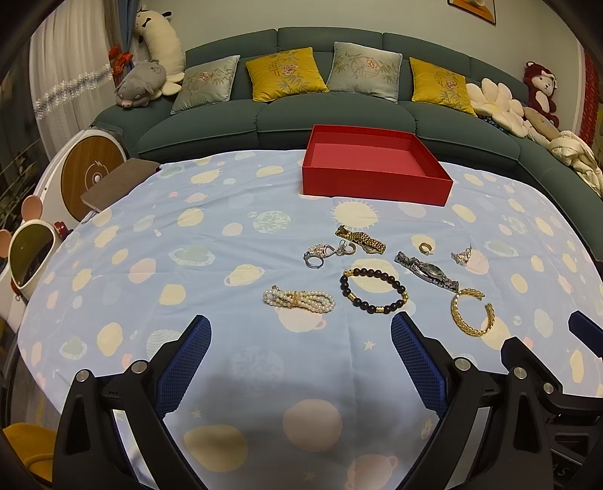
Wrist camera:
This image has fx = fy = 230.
Is point 205,96 more remote from the camera than point 466,183? Answer: Yes
What distance is there between point 411,140 and point 355,300? (in inches) Answer: About 17.5 in
Distance, point 193,334 to point 384,442? (in inches) Answer: About 6.4 in
Find the depth of point 384,442. (in inches) Answer: About 5.1 in
Say the depth of point 413,401. (in inches) Answer: About 5.9 in
Point 411,140 is how far from the camera? (in inches) Answer: About 18.3 in
dist point 466,183 to point 205,96? (in inches) Answer: About 54.0 in
